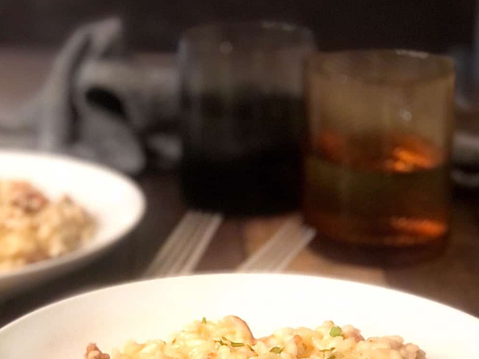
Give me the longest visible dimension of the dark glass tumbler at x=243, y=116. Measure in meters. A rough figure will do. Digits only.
0.11
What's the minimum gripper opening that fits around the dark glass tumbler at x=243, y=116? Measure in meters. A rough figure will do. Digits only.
0.07
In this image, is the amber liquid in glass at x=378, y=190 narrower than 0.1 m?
Yes.
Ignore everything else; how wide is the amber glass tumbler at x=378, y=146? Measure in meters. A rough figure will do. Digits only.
0.07
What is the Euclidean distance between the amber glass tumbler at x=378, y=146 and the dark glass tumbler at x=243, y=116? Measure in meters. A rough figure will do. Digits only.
0.09
